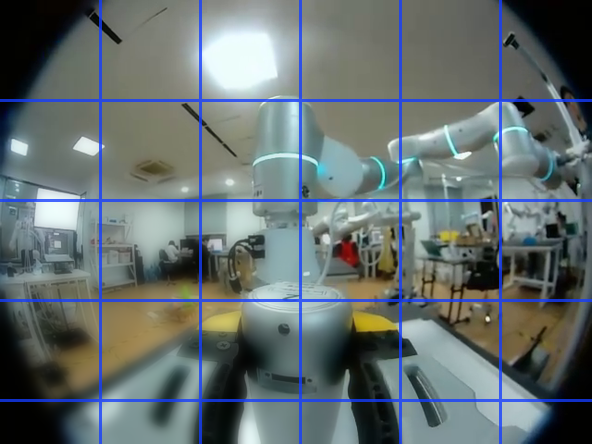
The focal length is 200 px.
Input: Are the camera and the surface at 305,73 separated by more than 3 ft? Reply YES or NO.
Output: YES
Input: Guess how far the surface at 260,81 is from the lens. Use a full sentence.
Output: The distance from the camera to the surface at 260,81 is 5.3 ft.
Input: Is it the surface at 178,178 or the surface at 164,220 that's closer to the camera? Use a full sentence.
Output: Measured from the camera, the closer of the surface at 178,178 and the surface at 164,220 is the surface at 178,178.
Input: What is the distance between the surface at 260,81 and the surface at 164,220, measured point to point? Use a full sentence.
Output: A string stretched from the surface at 260,81 to the surface at 164,220 would measure 16.0 ft.
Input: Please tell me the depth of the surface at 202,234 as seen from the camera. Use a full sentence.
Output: In this image, the depth of the surface at 202,234 is roughly 16.9 ft.
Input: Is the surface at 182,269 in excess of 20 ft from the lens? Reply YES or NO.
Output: NO
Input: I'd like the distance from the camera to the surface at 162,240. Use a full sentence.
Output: The depth of the surface at 162,240 is 15.1 ft.
